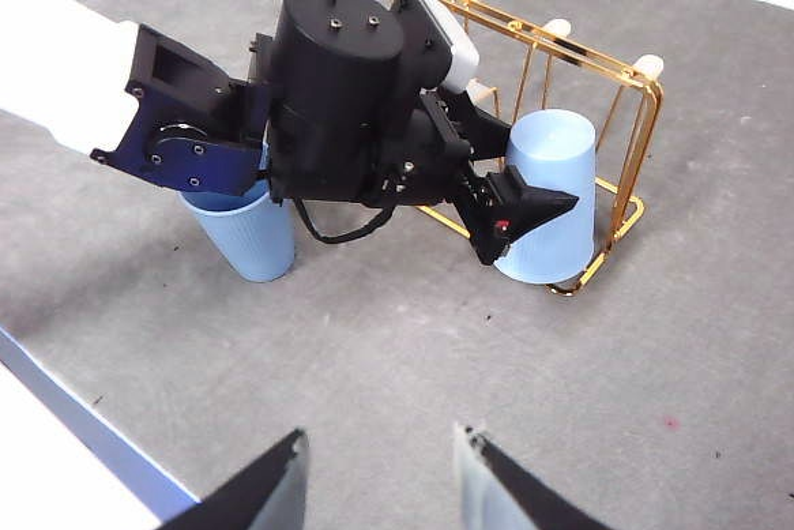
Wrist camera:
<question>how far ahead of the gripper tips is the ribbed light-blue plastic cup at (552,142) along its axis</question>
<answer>Around 30.3 centimetres</answer>
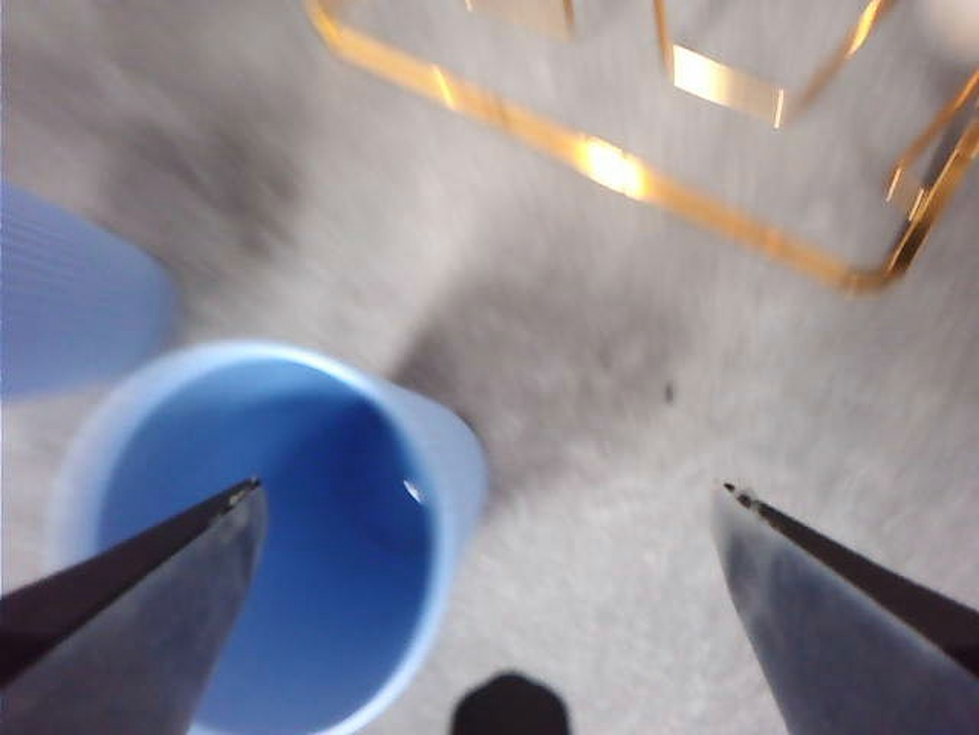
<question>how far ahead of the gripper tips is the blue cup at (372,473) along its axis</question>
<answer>Around 10.1 centimetres</answer>
